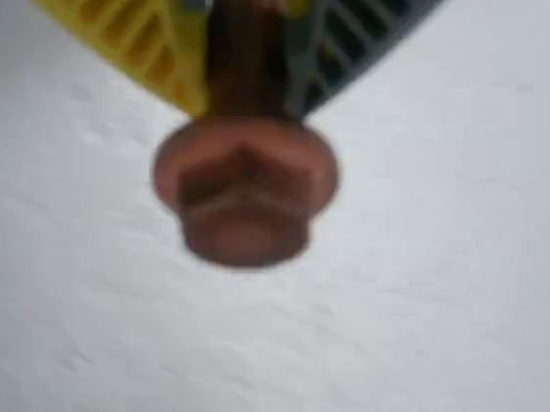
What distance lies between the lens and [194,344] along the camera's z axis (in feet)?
0.960

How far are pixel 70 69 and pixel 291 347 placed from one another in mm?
231

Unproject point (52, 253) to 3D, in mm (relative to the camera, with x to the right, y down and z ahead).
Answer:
(-154, 33, 303)

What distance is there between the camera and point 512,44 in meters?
0.247

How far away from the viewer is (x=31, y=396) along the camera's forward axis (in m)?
0.316

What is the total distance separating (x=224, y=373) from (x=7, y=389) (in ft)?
0.548

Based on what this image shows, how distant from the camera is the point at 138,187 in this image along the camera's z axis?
289 mm

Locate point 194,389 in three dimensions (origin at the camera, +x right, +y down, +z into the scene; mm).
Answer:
(-54, 121, 295)

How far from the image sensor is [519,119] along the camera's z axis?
250 mm

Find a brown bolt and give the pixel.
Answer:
[245, 186]

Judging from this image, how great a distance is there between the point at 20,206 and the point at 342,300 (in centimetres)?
22.8

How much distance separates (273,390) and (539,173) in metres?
0.202

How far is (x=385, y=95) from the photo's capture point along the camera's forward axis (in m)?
0.260

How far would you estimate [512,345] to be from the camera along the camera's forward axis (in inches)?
10.31

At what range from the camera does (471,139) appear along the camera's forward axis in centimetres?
25.5
